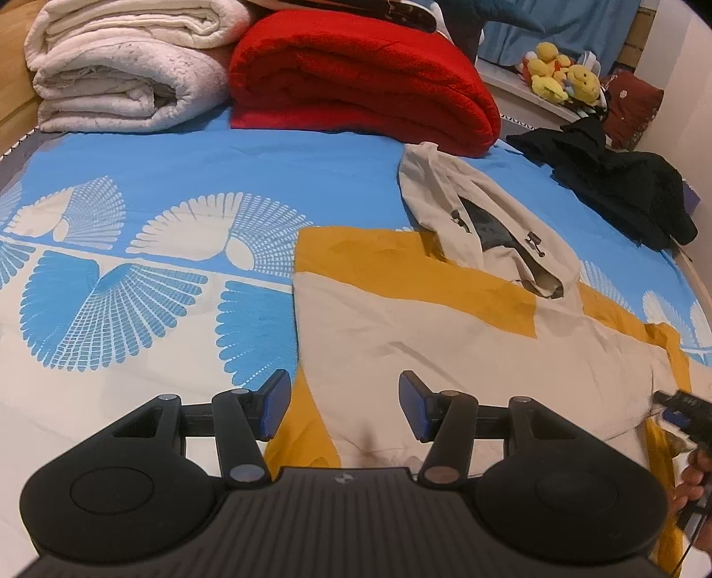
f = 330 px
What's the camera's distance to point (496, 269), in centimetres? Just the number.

43.1

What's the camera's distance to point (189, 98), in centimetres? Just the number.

49.3

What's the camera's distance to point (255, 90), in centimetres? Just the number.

55.0

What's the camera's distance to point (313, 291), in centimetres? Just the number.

34.1

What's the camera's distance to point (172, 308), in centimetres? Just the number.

32.9

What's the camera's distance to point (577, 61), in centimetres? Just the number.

115.1

